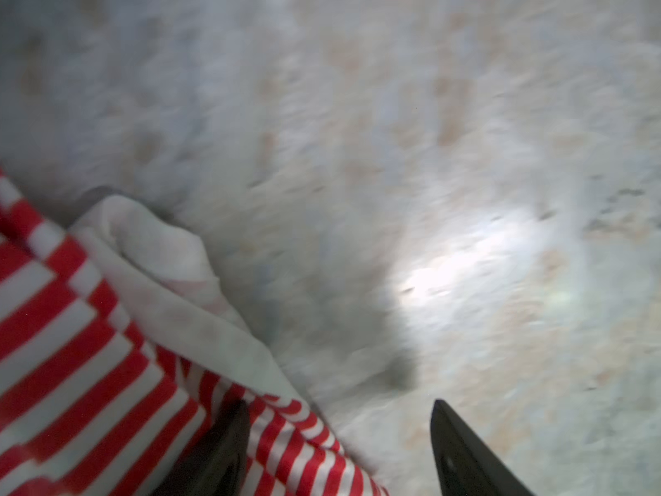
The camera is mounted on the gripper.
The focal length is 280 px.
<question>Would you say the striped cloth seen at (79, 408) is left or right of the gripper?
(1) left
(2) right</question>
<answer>1</answer>
